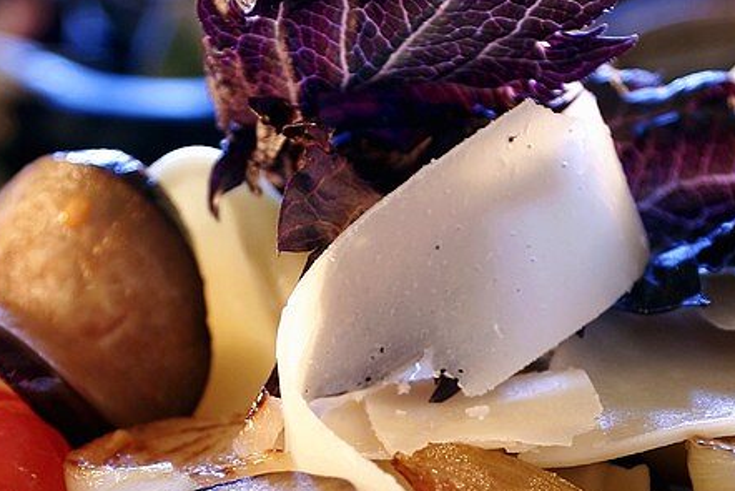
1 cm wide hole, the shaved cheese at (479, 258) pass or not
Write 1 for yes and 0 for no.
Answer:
0
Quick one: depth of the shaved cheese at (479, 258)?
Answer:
Depth: 10.2 in.
